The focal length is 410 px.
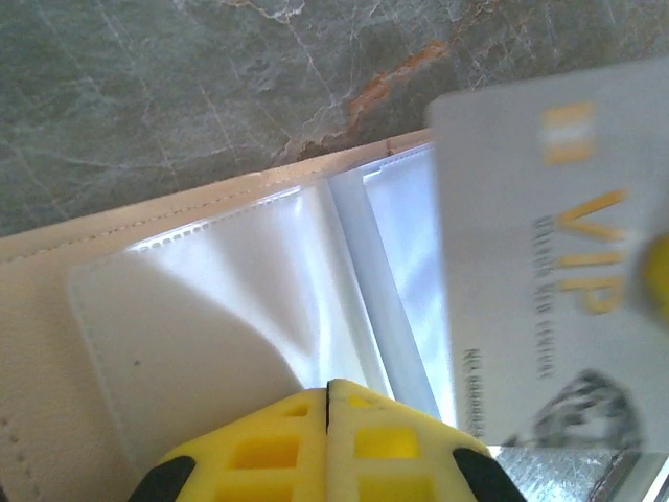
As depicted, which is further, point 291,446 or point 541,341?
point 541,341

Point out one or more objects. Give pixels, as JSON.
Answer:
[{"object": "clear sleeve", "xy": [209, 303]}]

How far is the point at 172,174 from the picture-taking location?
3.31 inches

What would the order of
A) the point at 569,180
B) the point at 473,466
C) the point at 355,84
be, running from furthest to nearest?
the point at 355,84
the point at 569,180
the point at 473,466

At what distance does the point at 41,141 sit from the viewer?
0.072m

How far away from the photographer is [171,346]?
0.268 ft

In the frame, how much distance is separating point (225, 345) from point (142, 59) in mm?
61

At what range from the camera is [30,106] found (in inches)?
2.79

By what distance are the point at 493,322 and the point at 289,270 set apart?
48mm

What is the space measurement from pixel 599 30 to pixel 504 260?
0.202 meters

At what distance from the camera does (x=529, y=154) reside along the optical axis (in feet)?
0.268

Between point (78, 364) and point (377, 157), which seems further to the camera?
point (377, 157)

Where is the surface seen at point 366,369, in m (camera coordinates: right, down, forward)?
(0.009, 0.029, 0.101)

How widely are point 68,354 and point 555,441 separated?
107 millimetres

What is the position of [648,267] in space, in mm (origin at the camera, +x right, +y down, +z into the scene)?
(65, 3, 82)

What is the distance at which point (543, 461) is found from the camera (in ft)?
0.509

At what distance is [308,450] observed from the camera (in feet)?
0.209

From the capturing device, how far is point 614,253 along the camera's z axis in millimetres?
84
